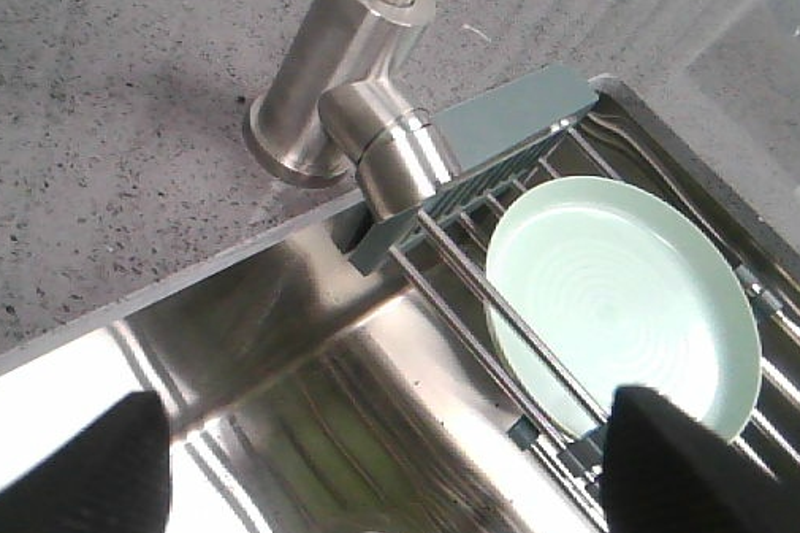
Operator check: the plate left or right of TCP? right
